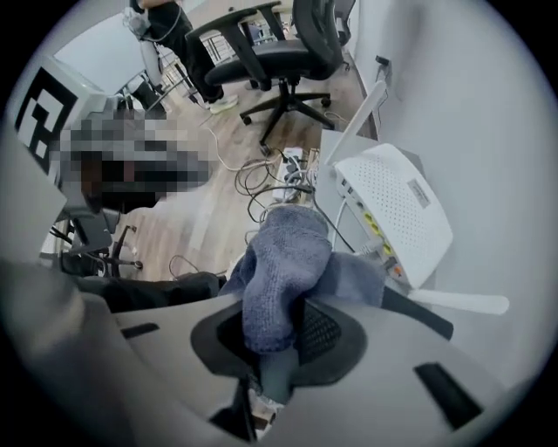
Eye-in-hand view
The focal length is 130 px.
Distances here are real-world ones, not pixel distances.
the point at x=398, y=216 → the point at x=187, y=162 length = 8.9 inches
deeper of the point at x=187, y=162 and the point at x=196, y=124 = the point at x=196, y=124
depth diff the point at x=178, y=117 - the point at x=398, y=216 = 42.2 inches
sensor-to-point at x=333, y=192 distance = 7.0 inches
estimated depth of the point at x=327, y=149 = 7.8 inches
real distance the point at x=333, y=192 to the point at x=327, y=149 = 3.3 inches
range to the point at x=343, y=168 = 5.8 inches
